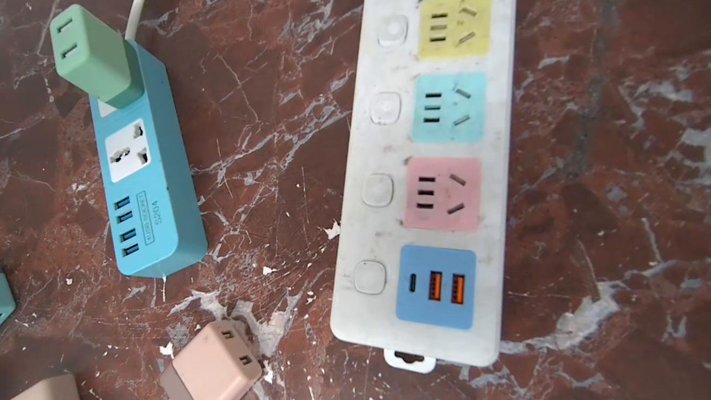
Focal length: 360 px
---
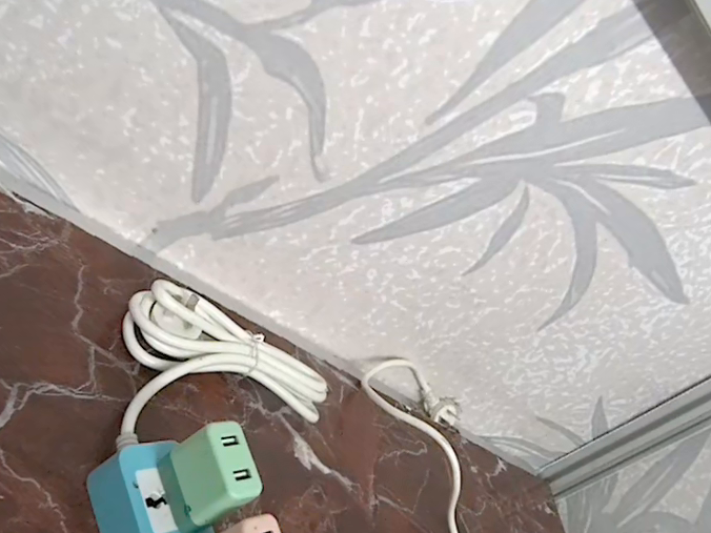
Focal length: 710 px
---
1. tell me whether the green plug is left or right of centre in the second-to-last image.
left
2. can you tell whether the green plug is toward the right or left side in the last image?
left
